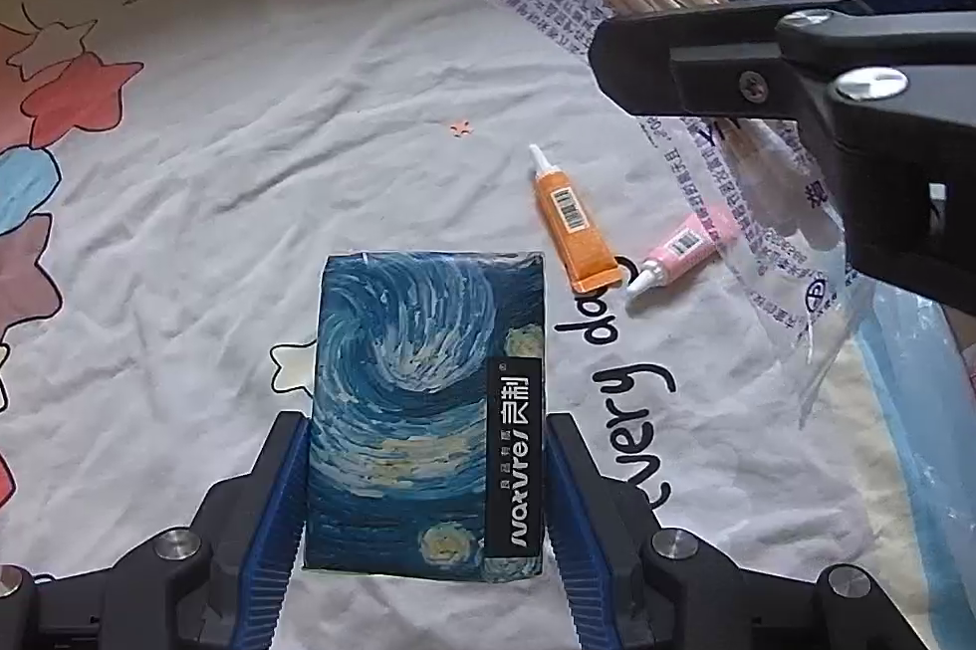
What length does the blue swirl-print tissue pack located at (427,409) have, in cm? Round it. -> 6 centimetres
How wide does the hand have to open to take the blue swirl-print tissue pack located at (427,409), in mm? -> 43 millimetres
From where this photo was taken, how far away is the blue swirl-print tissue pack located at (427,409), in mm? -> 110 millimetres
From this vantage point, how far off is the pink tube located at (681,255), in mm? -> 265 millimetres
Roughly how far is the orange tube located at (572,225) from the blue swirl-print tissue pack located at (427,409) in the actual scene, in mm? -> 179 millimetres
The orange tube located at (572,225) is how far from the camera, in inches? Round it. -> 11 inches
